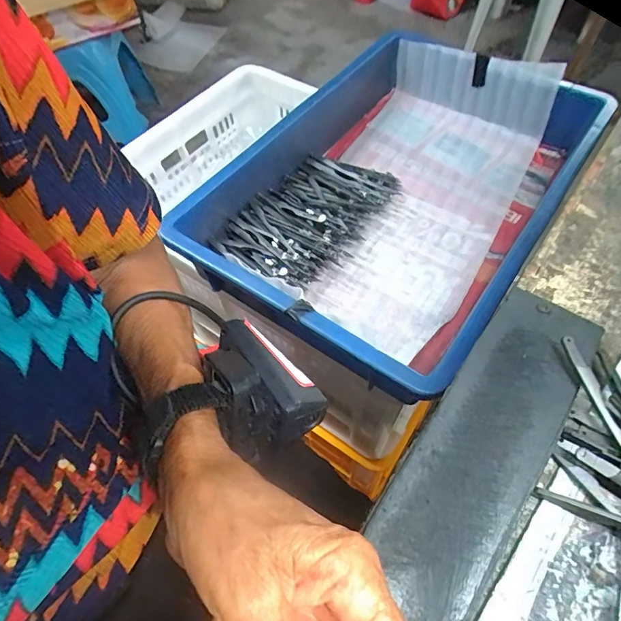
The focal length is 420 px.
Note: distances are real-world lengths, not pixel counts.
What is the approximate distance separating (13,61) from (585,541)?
0.343m

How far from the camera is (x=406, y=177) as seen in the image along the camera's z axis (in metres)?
0.505

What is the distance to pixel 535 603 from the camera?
194 millimetres

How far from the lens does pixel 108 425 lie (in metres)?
0.231

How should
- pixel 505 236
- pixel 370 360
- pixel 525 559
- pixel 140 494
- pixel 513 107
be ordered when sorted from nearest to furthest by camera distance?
pixel 525 559 → pixel 140 494 → pixel 370 360 → pixel 505 236 → pixel 513 107

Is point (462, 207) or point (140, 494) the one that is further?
point (462, 207)

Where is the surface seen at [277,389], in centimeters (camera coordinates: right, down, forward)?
(-1.6, 3.8, 20.3)

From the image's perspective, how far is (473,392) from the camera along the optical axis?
0.791 feet

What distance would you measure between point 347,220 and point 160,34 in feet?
5.378

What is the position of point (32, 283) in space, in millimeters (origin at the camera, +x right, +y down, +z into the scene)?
(-128, -12, 199)

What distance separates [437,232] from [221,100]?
40.1 centimetres

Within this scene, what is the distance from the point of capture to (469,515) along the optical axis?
0.206 m

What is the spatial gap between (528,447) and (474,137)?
435mm

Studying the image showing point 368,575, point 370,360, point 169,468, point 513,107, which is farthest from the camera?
point 513,107

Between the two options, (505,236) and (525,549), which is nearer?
(525,549)

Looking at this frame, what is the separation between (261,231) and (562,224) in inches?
10.33

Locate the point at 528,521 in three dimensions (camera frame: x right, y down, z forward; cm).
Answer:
(11.2, 10.8, 21.2)

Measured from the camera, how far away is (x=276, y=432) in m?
0.212

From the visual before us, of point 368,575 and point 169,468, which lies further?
point 169,468

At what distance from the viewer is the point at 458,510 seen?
0.208m

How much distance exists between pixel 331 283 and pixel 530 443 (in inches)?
9.84

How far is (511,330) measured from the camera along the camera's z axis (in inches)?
10.24

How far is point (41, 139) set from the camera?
0.663 ft
